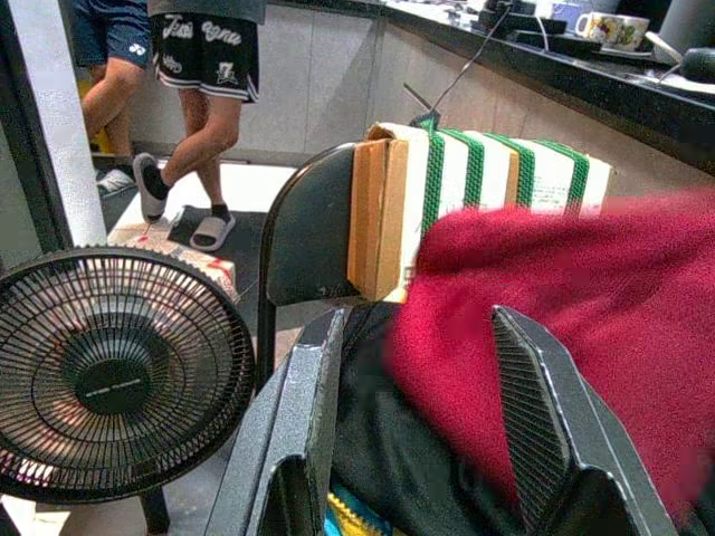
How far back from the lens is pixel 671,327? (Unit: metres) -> It's 0.193m away.
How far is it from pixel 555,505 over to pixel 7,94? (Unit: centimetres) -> ~105.7cm
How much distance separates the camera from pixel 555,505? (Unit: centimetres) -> Somewhere near 7.2cm.
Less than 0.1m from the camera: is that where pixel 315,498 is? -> Yes.
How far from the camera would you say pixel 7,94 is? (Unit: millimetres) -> It's roughly 811mm from the lens.
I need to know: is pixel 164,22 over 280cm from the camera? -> No.
